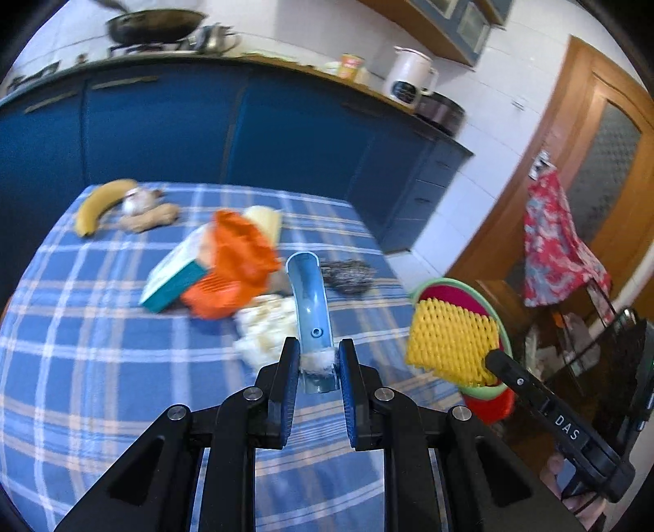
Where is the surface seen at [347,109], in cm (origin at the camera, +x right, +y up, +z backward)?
(7.8, 50.4, -62.5)

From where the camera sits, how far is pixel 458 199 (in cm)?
125.4

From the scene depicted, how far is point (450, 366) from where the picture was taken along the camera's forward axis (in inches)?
6.37

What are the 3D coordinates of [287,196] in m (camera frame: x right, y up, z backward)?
(-0.063, 0.154, -0.449)

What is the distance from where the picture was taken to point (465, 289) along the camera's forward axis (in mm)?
452

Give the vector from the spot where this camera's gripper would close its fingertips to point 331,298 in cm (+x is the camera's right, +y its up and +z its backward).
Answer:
(1.2, 1.2, -17.1)

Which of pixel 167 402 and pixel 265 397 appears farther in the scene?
pixel 167 402

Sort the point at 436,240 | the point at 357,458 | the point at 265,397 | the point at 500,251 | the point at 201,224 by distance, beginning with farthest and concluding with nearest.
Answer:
the point at 436,240
the point at 500,251
the point at 201,224
the point at 357,458
the point at 265,397

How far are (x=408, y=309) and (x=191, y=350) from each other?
0.897 feet

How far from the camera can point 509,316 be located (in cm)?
109.2

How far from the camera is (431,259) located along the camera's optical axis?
149.4cm

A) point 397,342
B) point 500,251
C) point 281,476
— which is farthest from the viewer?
point 500,251

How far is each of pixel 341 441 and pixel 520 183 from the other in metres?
1.38

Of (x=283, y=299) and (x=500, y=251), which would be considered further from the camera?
(x=500, y=251)

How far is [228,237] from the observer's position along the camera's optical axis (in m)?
0.20

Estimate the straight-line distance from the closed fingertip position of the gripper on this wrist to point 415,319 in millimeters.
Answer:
89

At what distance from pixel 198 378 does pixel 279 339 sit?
0.08 m

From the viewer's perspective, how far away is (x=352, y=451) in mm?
178

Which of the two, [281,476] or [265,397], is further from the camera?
[281,476]

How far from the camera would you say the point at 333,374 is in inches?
4.32

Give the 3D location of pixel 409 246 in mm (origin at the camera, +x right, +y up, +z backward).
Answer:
(573, 215, -1556)

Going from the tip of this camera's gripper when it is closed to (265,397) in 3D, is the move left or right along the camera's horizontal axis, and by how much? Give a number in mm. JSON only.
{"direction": "left", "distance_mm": 18}

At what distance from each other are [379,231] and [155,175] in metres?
1.02

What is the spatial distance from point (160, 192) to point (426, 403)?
47.0 centimetres

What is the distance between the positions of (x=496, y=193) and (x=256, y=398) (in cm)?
146.8

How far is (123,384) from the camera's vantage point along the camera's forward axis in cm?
14.8

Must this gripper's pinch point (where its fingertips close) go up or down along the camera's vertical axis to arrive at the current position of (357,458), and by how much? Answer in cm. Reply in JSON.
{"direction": "down", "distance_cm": 11.7}
